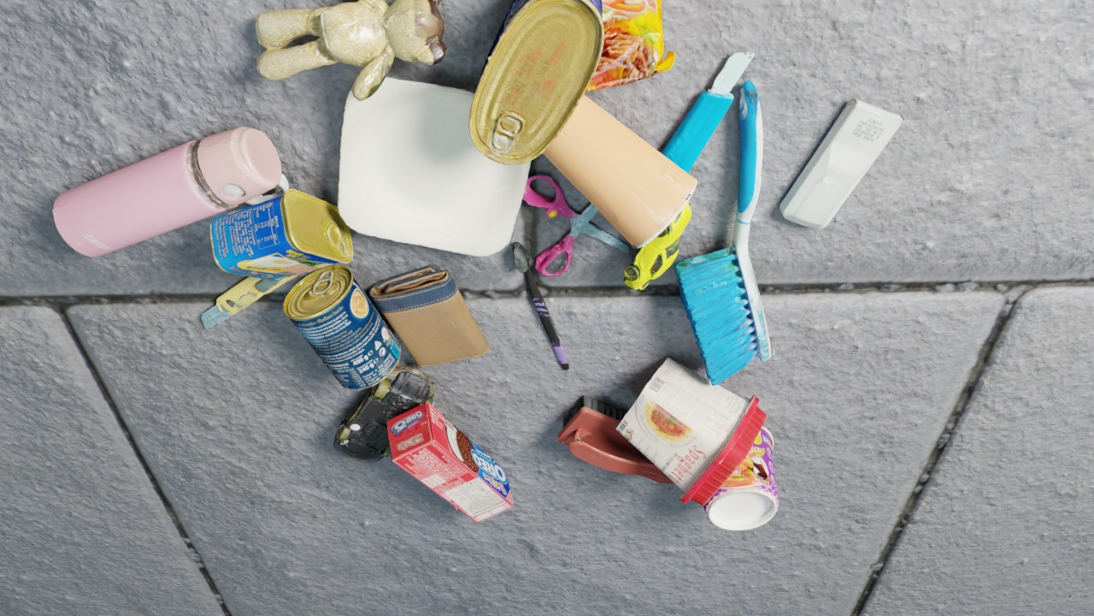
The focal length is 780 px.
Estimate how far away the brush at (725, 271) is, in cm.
74.8
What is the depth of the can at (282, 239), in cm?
71.4
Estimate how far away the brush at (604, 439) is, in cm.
92.3
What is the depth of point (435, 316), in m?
0.803
